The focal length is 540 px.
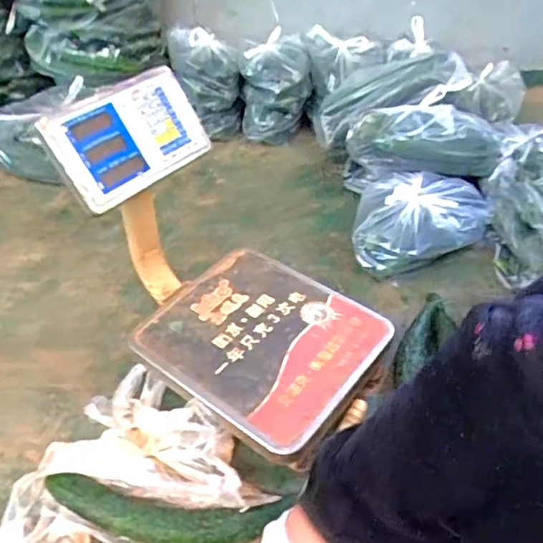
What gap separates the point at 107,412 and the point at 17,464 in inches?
6.03

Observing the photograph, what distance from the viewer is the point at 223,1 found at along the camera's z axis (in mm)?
1352

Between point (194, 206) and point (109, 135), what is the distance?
18.37 inches

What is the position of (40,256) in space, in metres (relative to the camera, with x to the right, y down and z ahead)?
(-0.472, -0.030, 1.110)

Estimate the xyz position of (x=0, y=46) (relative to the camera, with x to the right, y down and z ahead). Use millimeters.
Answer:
(-689, -571, 1380)

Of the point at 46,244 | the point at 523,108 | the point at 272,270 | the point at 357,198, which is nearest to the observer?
the point at 272,270

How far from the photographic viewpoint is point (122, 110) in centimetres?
77.8

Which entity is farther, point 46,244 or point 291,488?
point 46,244

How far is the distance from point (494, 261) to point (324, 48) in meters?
0.659

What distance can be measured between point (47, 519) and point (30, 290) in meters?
0.474

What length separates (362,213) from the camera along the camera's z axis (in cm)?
109.3

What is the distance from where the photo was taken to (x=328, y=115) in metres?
1.240

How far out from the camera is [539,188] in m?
0.826

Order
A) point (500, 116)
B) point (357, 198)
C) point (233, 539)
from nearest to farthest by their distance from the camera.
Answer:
point (233, 539)
point (357, 198)
point (500, 116)

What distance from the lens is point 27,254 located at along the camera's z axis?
111.1cm

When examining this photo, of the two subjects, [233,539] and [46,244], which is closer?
[233,539]

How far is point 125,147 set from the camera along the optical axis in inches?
30.85

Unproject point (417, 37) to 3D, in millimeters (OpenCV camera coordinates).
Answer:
(368, -591, 1373)

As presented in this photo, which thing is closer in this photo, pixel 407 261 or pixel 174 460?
pixel 174 460

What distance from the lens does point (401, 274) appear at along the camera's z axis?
1065mm

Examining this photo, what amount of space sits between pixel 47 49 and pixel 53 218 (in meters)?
0.451

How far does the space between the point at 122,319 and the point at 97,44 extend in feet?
2.299

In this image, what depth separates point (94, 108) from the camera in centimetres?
75.7
